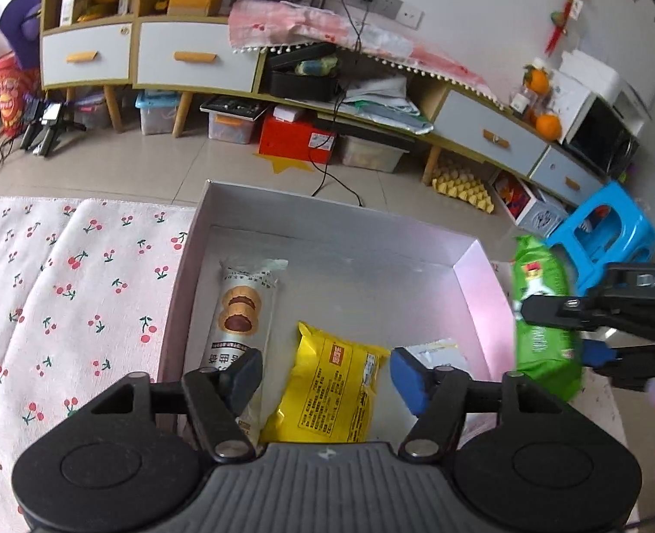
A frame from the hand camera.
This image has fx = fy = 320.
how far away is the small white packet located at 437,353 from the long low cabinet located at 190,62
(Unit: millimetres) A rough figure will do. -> 899 millimetres
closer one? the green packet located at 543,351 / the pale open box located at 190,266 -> the green packet
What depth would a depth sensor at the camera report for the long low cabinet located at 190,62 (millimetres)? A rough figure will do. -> 691 millimetres
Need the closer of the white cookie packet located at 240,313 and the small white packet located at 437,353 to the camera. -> the white cookie packet
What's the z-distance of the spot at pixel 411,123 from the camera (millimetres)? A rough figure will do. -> 856 millimetres
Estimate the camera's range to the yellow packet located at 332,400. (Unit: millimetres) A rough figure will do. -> 162 millimetres
